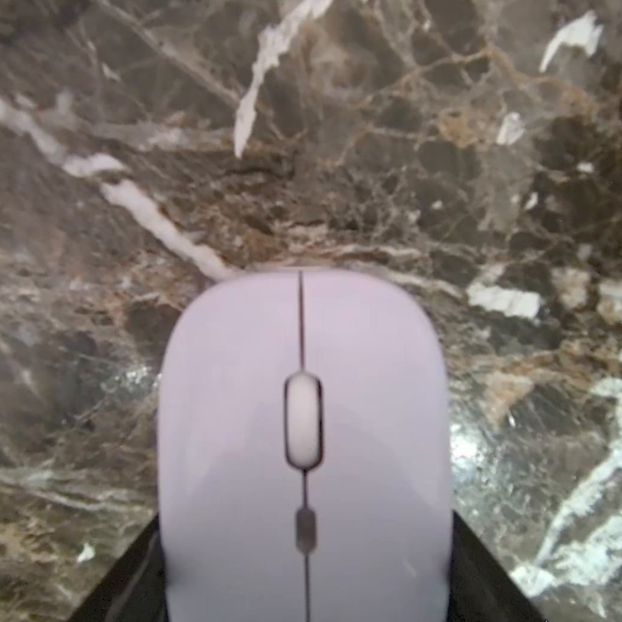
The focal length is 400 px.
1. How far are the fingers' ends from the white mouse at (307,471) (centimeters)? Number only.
3.0
